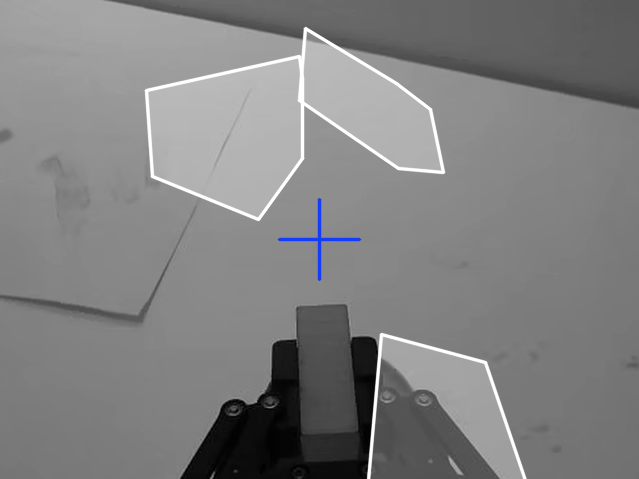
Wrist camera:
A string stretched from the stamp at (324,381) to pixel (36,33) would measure 36.5 centimetres.
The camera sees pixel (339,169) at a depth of 30.8 centimetres.
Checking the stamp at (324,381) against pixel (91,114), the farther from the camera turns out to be pixel (91,114).
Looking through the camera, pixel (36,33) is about 37.6 centimetres away.
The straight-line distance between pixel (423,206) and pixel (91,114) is 21.6 centimetres.
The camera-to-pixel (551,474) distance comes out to 20.1 centimetres.
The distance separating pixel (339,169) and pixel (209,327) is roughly 12.6 centimetres.
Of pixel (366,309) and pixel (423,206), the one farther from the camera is pixel (423,206).
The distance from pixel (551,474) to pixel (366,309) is 9.9 centimetres.
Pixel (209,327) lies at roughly 23.4 centimetres from the camera.
